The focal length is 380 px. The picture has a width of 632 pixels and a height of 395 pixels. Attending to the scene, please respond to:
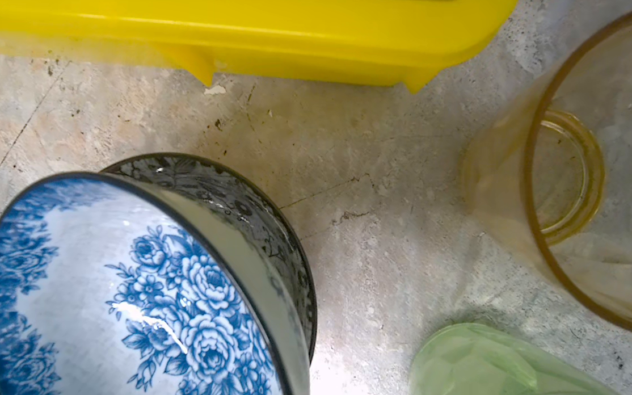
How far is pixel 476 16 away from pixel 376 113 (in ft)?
0.323

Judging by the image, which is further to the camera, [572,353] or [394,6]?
[572,353]

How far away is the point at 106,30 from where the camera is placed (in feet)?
0.357

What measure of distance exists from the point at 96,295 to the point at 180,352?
3.9 cm

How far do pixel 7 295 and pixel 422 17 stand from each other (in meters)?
0.152

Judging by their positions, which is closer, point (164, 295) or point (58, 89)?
point (164, 295)

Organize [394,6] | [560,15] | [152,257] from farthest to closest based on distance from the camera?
[560,15]
[152,257]
[394,6]

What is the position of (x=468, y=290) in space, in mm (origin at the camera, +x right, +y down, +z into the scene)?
(77, 44, 197)

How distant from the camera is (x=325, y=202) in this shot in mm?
200

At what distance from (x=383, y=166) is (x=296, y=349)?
0.121m

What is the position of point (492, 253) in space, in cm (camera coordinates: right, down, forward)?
(8.7, 2.7, 19.6)

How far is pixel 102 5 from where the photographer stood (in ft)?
0.340

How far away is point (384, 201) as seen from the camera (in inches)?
7.80

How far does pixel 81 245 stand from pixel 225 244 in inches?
2.72

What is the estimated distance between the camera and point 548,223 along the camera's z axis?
191 millimetres

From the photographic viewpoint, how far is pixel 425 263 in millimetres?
198

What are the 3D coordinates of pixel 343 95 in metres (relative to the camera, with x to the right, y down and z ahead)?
(0.014, -0.048, 0.198)

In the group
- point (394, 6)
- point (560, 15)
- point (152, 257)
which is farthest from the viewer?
point (560, 15)

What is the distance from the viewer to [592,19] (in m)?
0.191

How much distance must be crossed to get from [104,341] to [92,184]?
0.079 metres

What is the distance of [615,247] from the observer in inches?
7.47

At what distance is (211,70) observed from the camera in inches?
7.14

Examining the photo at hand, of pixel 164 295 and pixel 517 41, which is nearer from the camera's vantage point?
pixel 164 295
